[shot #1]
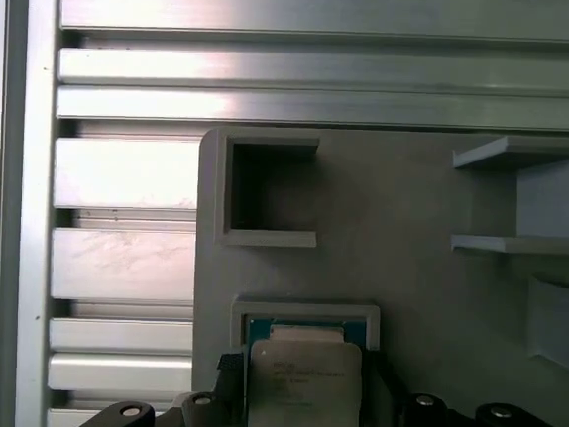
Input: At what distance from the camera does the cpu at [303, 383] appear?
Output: approximately 14.5cm
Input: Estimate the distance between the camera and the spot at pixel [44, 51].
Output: approximately 17.3cm
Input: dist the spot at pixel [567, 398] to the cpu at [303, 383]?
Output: approximately 11.6cm
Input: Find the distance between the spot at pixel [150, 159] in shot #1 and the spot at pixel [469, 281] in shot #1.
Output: approximately 14.6cm
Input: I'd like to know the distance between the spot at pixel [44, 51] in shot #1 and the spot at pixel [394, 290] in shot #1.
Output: approximately 18.5cm
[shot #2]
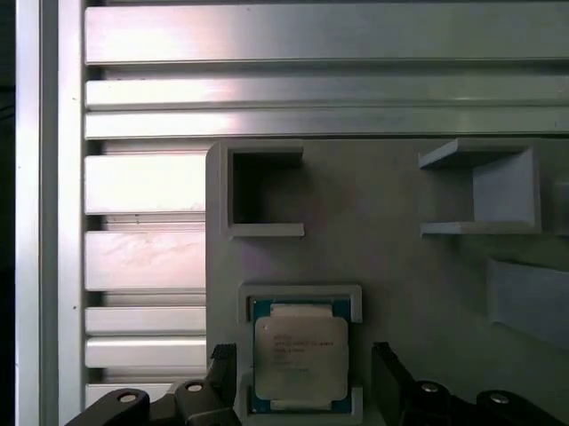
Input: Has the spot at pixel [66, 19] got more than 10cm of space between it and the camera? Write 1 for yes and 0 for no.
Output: 1
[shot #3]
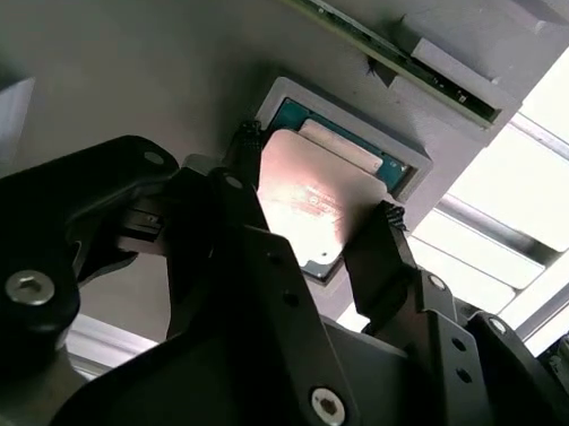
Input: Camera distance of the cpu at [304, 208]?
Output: approximately 15.0cm
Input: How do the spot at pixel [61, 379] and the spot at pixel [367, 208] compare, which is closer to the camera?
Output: the spot at pixel [61, 379]
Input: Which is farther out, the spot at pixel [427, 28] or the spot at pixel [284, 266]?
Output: the spot at pixel [427, 28]
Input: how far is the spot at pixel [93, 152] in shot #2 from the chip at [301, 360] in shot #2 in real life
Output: approximately 15.1cm
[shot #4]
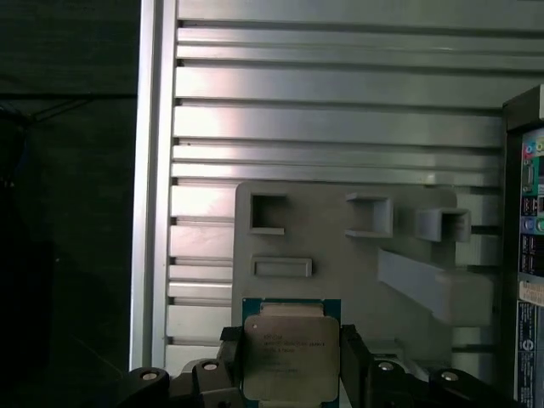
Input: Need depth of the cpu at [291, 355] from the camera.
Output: approximately 15.0cm
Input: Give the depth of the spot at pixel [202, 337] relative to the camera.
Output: approximately 33.5cm
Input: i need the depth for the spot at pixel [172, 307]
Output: approximately 33.6cm
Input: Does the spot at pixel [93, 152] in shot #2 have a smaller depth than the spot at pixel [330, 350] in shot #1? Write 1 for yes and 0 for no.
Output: 0
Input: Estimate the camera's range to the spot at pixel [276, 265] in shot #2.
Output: approximately 17.6cm
